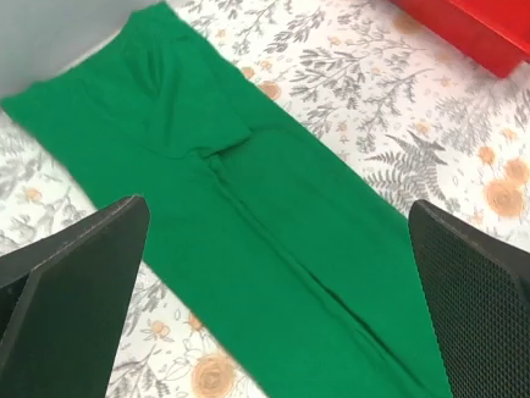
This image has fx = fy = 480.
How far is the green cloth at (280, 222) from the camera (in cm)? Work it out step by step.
Real span ≈ 22.2 cm
Endpoints: (190, 306), (344, 165)
Span in pixels = sqrt((344 - 190)^2 + (306 - 165)^2) = 209 px
Depth = focal length * real span / span in pixels = 480 * 22.2 / 209 = 51.0 cm
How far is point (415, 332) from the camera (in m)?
0.464
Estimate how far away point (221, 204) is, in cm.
51.0
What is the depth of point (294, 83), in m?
0.596
